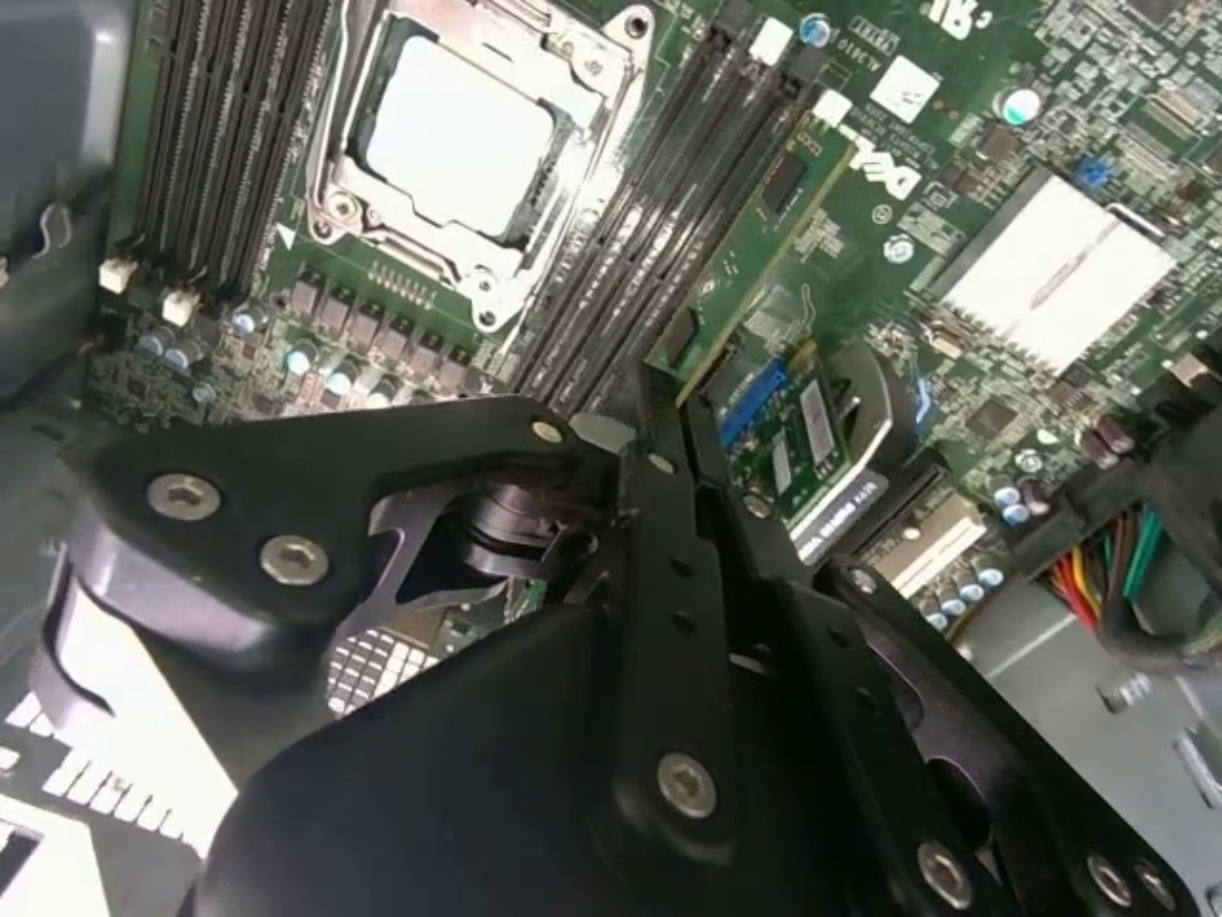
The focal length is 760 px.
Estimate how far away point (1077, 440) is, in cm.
24.1
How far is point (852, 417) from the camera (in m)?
0.188
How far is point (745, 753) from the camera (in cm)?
8.1
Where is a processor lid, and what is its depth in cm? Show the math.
Pixel: (459, 134)
Edge pixels: (380, 103), (531, 182)
Apparent span = √((531 - 380)² + (182 - 103)²) = 170 px
True span ≈ 4.5 cm
Depth = focal length · true span / apparent span = 760 · 4.5 / 170 = 20.1 cm
